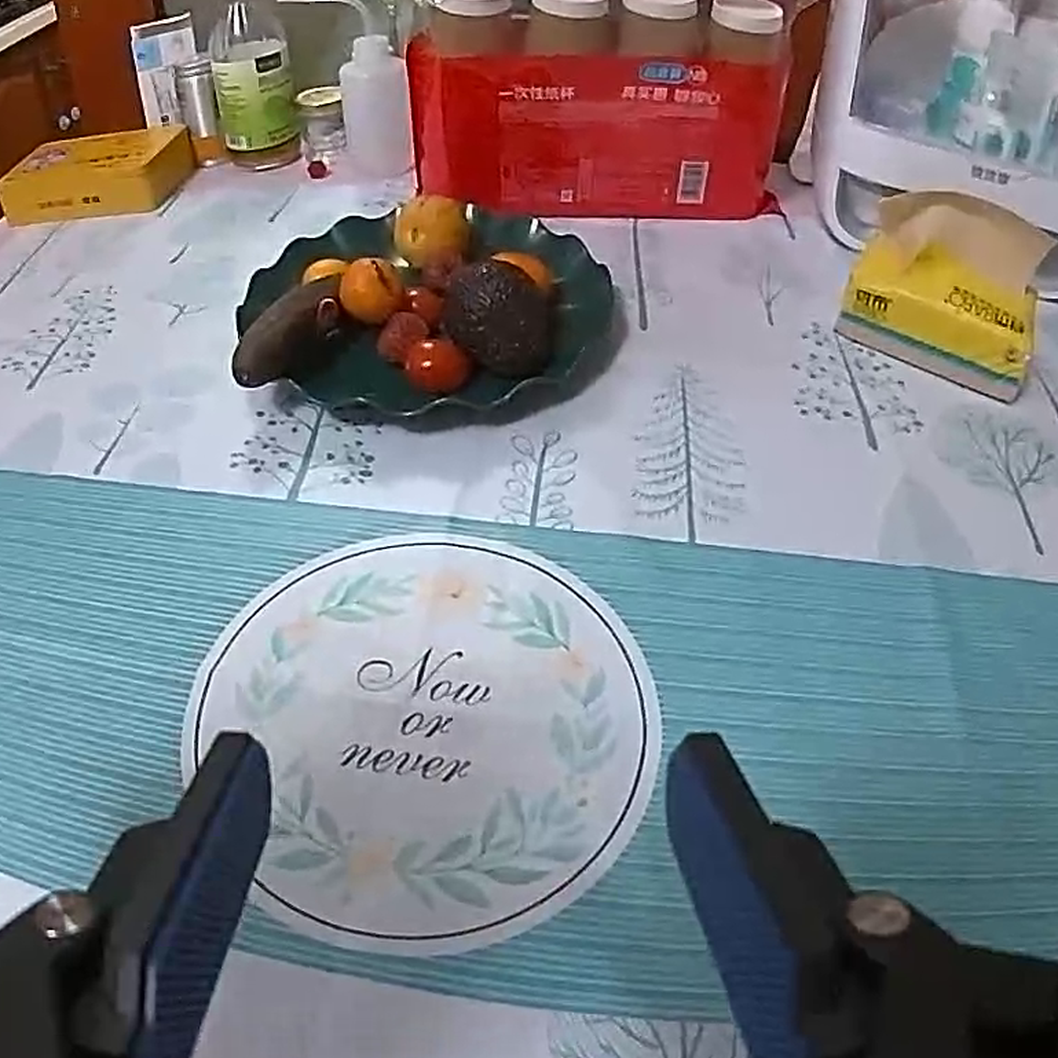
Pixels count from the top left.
<question>Benchmarked against the dark avocado located at 498,311, is the yellow box located at 101,175 farther or closer from the viewer's standpoint?</question>
<answer>Farther.</answer>
<question>To place the green plate located at 352,380 at the yellow box located at 101,175, which direction across the image would it travel, left or right?</question>
<answer>Left.</answer>
<question>When the dark avocado located at 498,311 is moved to the yellow box located at 101,175, does it go right or left in the photo?</question>
<answer>Left.</answer>
<question>Estimate the width of the dark avocado located at 498,311: is it below 3.7 centimeters?</question>
<answer>Nope.</answer>
